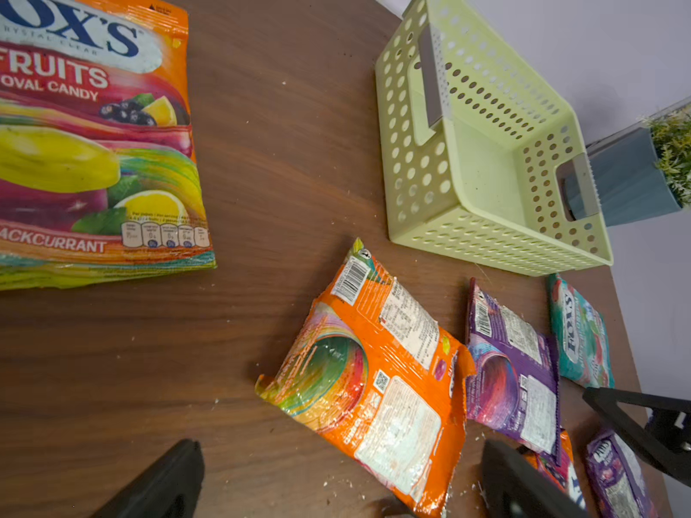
Report the depth value at the point at 128,402. In mm, please. Answer in a sentence. The point at 128,402 lies at roughly 142 millimetres from the camera.
For the log: distance between the point at 548,52 and the point at 34,294? In mm, please. Answer in a sentence. The distance of the point at 548,52 from the point at 34,294 is about 682 millimetres.
closer one? the point at 199,206 / the point at 548,52
Answer in a sentence. The nearer to the camera, of the point at 199,206 and the point at 548,52, is the point at 199,206.
How far from the camera would you say the point at 466,201 is? In mm, please. Answer in a sentence. Along the camera's viewing axis, the point at 466,201 is 213 millimetres out.
